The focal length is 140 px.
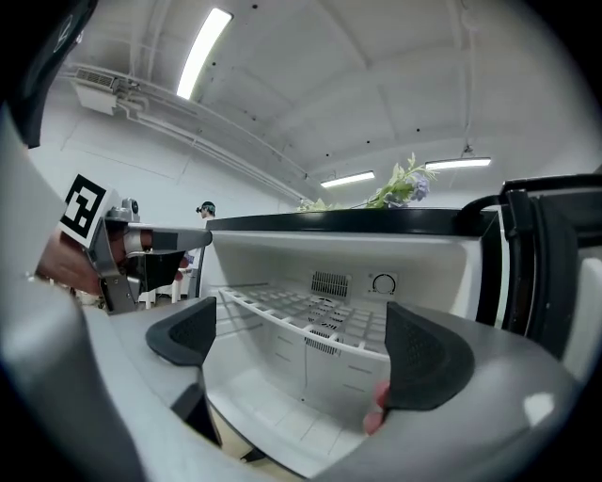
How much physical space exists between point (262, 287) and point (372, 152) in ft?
12.665

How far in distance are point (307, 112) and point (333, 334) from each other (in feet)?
11.292

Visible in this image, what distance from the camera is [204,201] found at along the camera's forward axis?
2.557 meters

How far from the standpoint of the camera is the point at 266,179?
127.63 inches

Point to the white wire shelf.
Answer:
(302, 316)

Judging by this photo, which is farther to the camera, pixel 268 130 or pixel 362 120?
pixel 268 130

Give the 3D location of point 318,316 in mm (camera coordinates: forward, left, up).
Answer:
(216, -29, -132)

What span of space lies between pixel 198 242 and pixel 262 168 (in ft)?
11.941

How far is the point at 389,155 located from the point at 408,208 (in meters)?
4.034

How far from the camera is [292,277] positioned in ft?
1.280

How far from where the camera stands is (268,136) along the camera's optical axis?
3067 millimetres

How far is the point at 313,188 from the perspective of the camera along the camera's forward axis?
15.360ft

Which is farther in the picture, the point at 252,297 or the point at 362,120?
the point at 362,120

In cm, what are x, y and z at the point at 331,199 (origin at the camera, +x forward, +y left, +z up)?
(463.5, -103.7, 129.0)

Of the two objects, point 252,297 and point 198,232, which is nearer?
point 198,232

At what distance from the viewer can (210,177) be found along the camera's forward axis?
261.1 cm

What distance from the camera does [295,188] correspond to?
160.85 inches

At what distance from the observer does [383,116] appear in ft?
6.703
